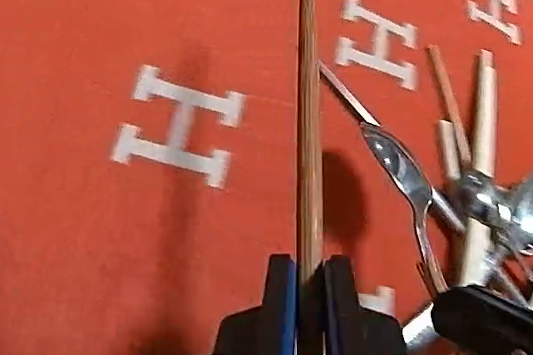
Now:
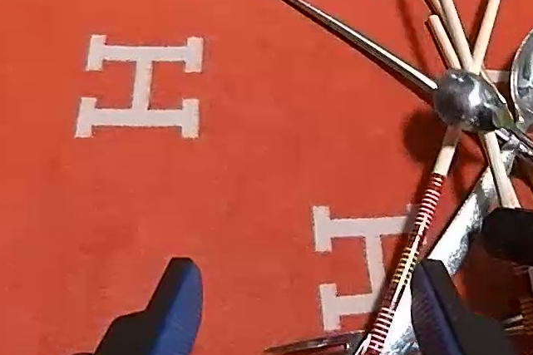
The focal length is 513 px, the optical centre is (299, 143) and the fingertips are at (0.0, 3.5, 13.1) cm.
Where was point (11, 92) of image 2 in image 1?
[58, 98]
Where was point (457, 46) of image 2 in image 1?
[460, 156]
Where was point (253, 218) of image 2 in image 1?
[254, 276]
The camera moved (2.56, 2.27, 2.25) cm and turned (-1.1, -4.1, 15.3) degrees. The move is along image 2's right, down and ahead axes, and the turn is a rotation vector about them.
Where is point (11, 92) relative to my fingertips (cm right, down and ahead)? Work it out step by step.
Same point in image 1: (58, 98)
Lens distortion: too large to triangulate
Estimated depth ≈ 17.4 cm
Right of the camera ≈ -11.1 cm
Down from the camera ≈ -2.0 cm
Offset = (right, down, depth) - fingertips = (-11.1, -2.0, 17.4) - (0.0, 3.5, 13.1) = (-11.1, -5.5, 4.3) cm
Is that point where the fingertips would close? no
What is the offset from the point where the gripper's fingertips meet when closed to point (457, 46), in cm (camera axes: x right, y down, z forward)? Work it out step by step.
Same point in image 1: (460, 156)
Lens distortion: too large to triangulate
Estimated depth ≈ 22.7 cm
Right of the camera ≈ 7.4 cm
Down from the camera ≈ -4.5 cm
Offset = (right, down, depth) - fingertips = (7.4, -4.5, 22.7) - (0.0, 3.5, 13.1) = (7.4, -8.0, 9.6) cm
Is that point where the fingertips would close? no
